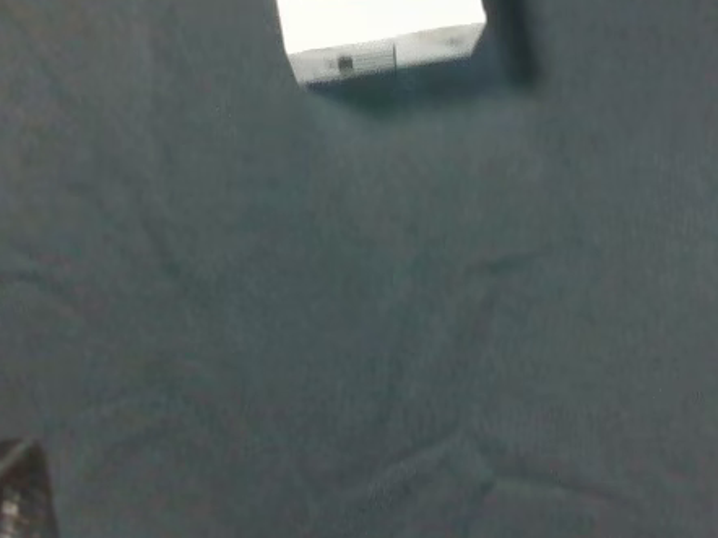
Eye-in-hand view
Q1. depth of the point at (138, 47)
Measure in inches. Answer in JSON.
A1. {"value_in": 14}

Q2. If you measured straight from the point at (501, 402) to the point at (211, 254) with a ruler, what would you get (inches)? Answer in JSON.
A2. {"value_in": 5}

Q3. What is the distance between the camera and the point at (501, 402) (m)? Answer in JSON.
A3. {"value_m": 0.35}

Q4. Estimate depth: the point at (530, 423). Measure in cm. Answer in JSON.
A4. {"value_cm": 35}

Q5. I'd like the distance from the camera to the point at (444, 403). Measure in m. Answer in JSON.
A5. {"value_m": 0.35}

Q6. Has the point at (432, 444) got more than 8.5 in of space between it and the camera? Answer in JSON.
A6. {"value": true}

